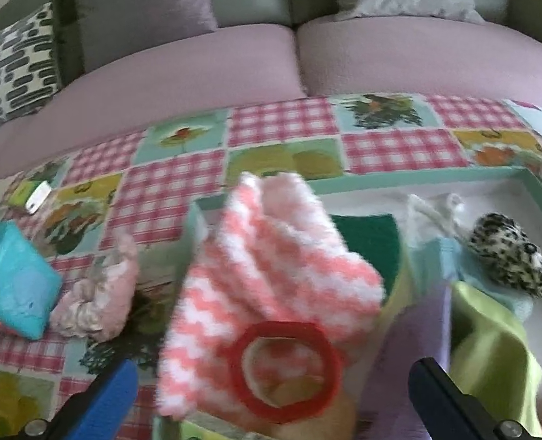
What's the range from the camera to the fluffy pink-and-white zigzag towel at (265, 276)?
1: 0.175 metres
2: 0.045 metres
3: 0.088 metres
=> 1
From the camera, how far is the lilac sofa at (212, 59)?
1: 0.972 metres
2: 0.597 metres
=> 2
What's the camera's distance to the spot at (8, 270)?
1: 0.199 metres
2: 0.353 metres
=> 1
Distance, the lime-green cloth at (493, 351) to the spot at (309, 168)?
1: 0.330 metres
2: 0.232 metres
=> 2
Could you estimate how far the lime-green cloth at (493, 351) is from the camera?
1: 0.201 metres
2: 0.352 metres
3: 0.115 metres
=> 3
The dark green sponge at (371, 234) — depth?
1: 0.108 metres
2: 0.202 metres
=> 2
